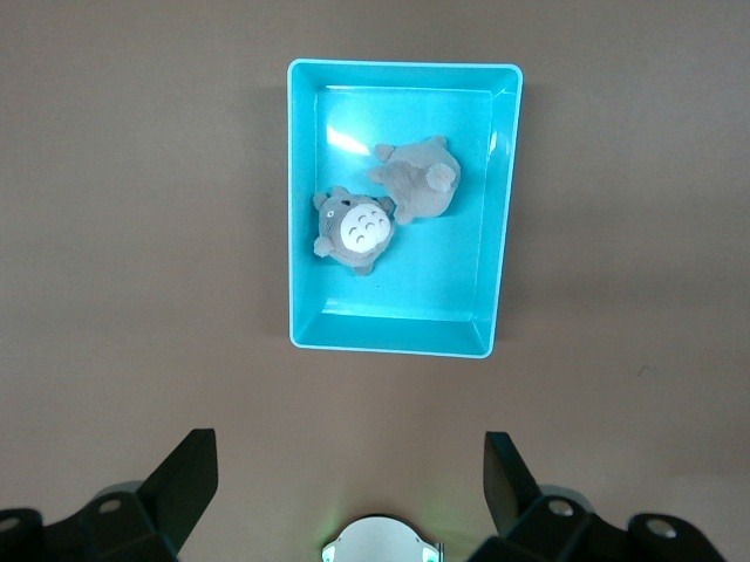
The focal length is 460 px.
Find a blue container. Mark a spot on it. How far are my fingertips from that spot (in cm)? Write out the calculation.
Where the fingertips would meet: at (350, 457), depth ~ 16.4 cm
Blue container: at (389, 340), depth ~ 56.9 cm
Forward = object depth - fingertip depth = 56.9 - 16.4 = 40.5 cm
Right of the fingertips ~ 2.4 cm
Down from the fingertips ~ 0.5 cm
Total distance = sqrt(forward**2 + right**2 + down**2) = sqrt(40.5**2 + 2.4**2 + 0.5**2) = 40.6 cm
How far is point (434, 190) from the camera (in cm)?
51.2
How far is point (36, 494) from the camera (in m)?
0.756
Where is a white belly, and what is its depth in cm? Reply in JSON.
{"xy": [358, 228], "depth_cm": 53.7}
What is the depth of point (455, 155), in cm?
57.8
